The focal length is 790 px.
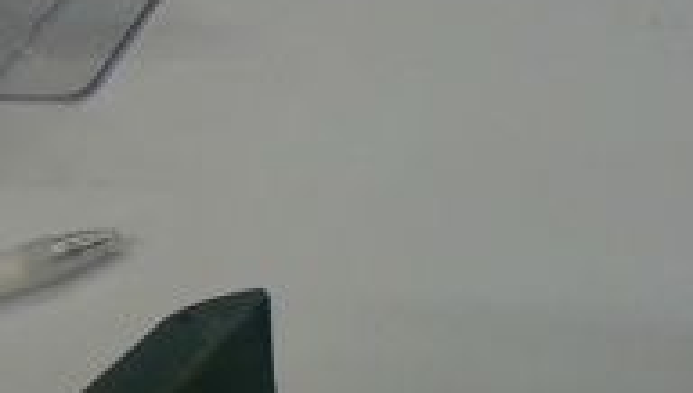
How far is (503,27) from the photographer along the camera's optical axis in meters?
0.231

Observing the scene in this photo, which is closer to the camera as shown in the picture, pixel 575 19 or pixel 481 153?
pixel 481 153

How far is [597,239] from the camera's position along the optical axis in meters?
0.171

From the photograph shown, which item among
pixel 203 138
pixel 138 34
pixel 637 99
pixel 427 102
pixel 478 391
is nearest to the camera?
pixel 478 391

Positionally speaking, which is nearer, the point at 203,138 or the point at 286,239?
the point at 286,239

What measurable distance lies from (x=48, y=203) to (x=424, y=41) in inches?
4.66

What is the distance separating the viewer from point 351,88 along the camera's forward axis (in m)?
0.236

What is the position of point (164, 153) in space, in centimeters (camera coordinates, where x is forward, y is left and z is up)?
(24.5, 5.1, 1.2)

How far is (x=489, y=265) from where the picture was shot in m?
0.178

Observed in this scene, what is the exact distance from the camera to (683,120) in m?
0.185

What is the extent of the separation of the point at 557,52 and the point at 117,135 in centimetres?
13.4

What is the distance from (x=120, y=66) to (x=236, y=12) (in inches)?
1.63

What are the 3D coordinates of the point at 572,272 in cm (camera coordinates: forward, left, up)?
(16.9, -5.0, -1.7)

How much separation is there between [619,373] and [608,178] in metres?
0.053

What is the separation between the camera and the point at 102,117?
266 mm

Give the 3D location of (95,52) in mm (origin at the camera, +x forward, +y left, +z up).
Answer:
(291, 81, 47)

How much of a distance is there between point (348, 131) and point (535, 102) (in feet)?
0.172

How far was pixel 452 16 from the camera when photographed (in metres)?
0.242

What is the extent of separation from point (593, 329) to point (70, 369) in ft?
0.413

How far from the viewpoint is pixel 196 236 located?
0.714ft

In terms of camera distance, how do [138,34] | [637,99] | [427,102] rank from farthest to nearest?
[138,34] → [427,102] → [637,99]

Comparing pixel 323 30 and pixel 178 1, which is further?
pixel 178 1

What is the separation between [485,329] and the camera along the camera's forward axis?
0.167 m
